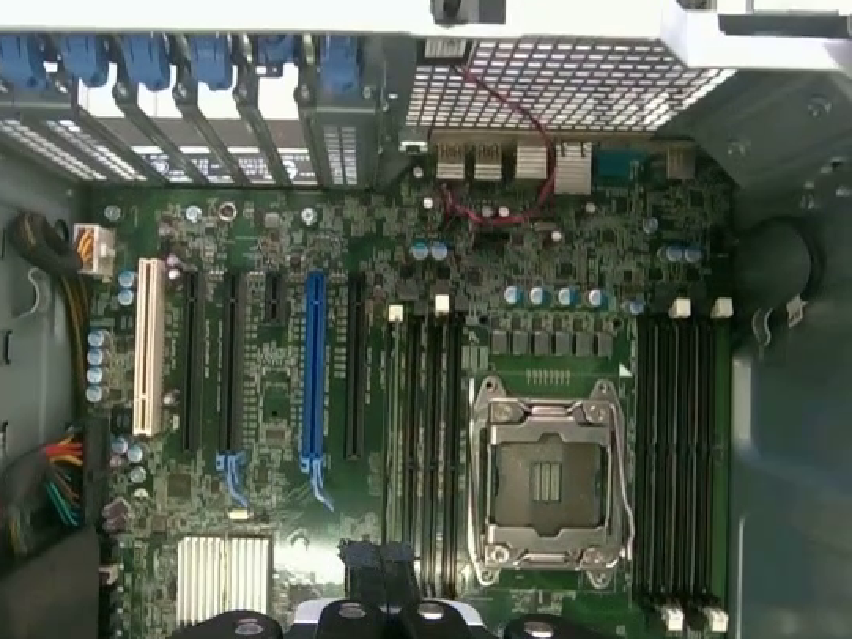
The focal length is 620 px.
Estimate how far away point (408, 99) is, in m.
0.248
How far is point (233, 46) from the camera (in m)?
0.202
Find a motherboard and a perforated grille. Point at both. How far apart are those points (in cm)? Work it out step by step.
Motherboard: pixel (328, 370), depth ≈ 31.5 cm
Perforated grille: pixel (580, 84), depth ≈ 23.0 cm
Offset across the image ≈ 14.8 cm
Depth offset = 31.5 − 23.0 = 8.5 cm
Straight-line distance = √(offset across the image² + depth offset²) = √(14.8² + 8.5²) = 17.1 cm
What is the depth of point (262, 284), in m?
0.317
